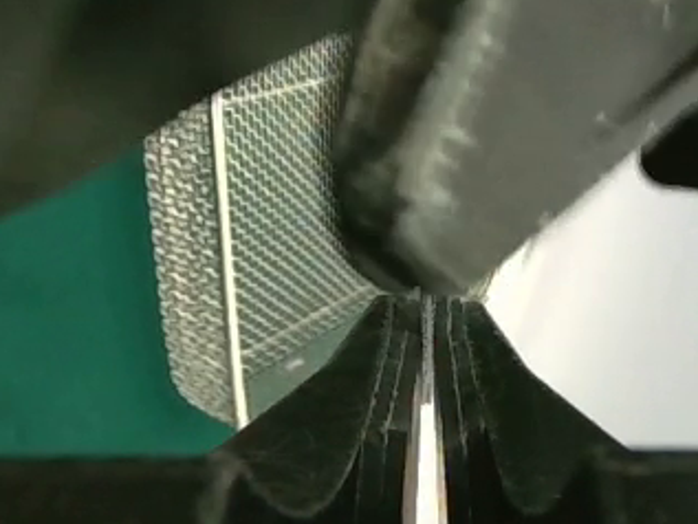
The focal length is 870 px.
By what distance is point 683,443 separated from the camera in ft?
2.332

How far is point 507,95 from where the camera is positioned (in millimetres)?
47

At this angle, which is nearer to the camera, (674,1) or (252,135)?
(674,1)

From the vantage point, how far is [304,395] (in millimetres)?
98

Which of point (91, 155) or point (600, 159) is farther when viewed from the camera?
point (91, 155)

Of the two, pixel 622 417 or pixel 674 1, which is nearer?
pixel 674 1

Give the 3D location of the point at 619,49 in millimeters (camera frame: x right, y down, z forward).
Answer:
(19, -15, 59)

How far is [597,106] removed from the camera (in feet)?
0.191

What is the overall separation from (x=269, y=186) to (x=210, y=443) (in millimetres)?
154

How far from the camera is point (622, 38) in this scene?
59mm

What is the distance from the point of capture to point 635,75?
6.3cm

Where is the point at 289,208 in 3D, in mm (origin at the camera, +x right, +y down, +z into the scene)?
(-35, -33, 532)

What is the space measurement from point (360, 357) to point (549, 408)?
0.027 m

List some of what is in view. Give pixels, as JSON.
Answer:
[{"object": "tray", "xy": [247, 265]}]

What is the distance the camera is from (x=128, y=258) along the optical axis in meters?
0.449

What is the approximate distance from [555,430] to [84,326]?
15.06 inches

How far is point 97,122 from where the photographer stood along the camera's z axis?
8.4 cm

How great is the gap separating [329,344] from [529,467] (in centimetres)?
50.2
